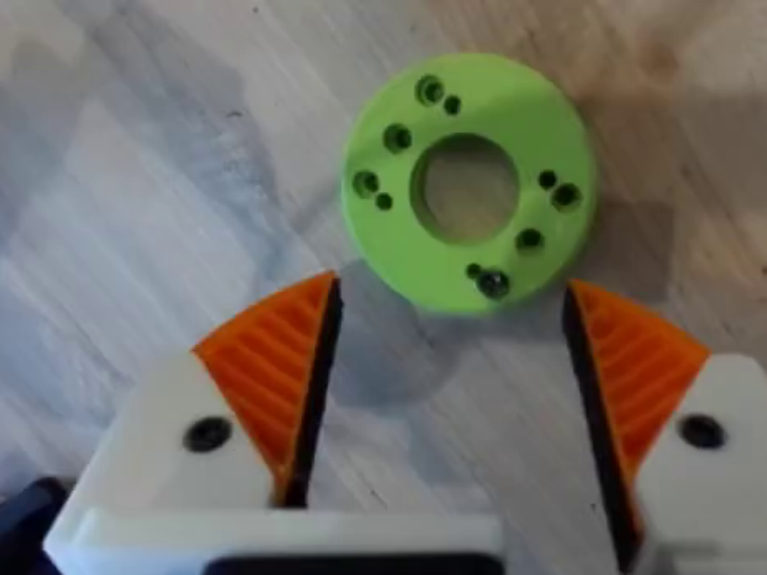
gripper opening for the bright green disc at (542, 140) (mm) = 85
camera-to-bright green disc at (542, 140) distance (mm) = 197
